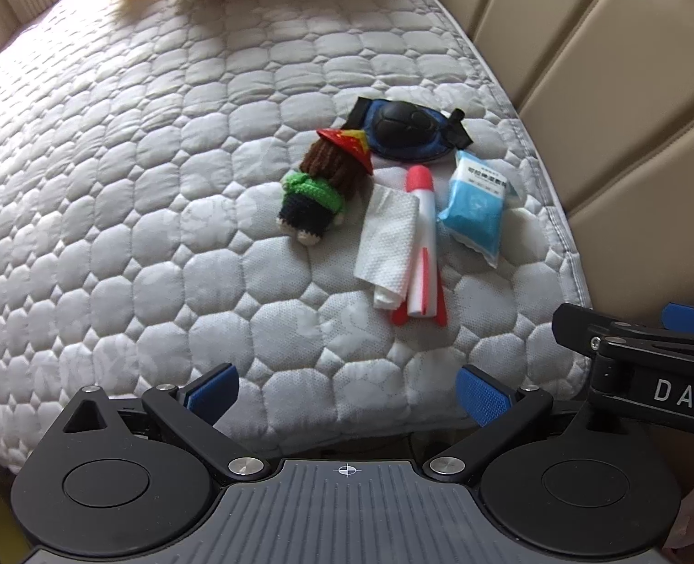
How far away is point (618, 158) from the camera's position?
280 millimetres

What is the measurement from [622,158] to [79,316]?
677mm

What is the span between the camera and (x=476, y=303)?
0.347 meters

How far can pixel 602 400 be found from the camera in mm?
74

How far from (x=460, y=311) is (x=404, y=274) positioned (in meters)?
0.083

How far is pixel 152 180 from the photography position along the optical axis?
38.1 centimetres

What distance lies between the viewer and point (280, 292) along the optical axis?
34.6 cm

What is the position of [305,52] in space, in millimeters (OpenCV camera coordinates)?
(-63, -351, 437)

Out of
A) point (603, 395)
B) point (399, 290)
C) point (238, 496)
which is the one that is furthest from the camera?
point (399, 290)

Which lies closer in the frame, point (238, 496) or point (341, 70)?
point (238, 496)

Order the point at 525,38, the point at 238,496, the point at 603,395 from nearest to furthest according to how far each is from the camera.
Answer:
the point at 238,496 → the point at 603,395 → the point at 525,38

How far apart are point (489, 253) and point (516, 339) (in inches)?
3.93

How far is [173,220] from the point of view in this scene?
1.200 feet

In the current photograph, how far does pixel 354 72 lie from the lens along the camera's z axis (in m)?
0.423

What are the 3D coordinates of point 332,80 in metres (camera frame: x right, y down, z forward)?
(-0.020, -0.281, 0.420)

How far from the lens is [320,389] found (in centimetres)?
32.6

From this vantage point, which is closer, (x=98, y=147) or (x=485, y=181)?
(x=485, y=181)

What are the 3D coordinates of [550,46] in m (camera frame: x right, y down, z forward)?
(0.271, -0.315, 0.316)

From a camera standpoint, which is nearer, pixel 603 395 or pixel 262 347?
pixel 603 395

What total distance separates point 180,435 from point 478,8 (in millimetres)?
673

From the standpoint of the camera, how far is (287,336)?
0.334 meters

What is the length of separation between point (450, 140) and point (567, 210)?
19.8cm

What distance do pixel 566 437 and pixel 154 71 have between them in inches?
26.45
